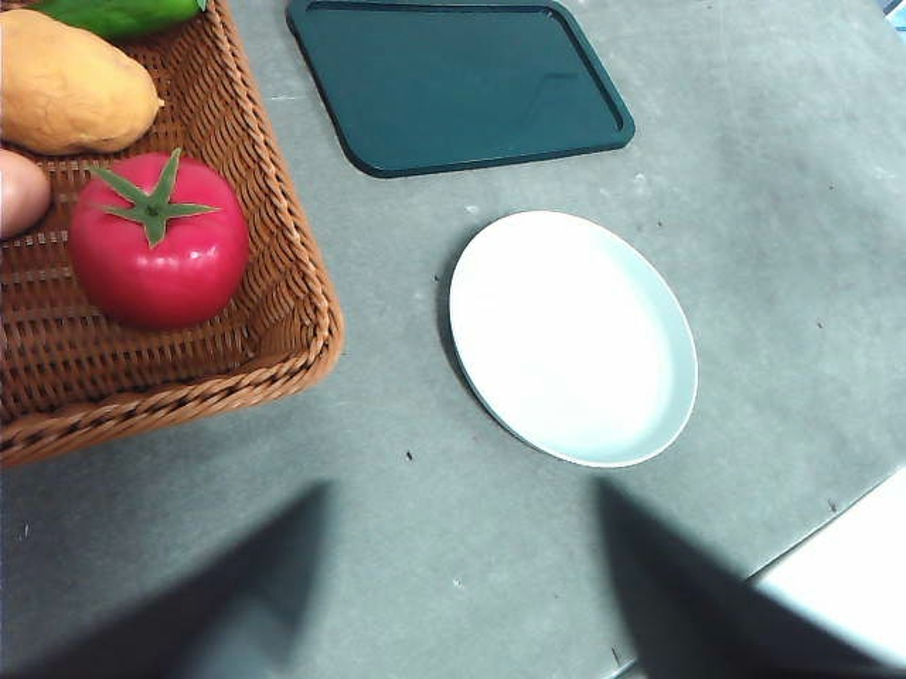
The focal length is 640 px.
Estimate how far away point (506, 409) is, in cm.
39.5
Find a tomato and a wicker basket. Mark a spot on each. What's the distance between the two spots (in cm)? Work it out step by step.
Tomato: at (159, 259), depth: about 27.7 cm
Wicker basket: at (290, 304), depth: about 32.4 cm
Gap in the image plane: about 4.7 cm
Depth gap = 32.4 - 27.7 = 4.7 cm
Distance = sqrt(gap in the image plane^2 + depth gap^2) = sqrt(4.7^2 + 4.7^2) = 6.6 cm
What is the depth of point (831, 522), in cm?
46.7
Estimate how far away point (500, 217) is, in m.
0.468
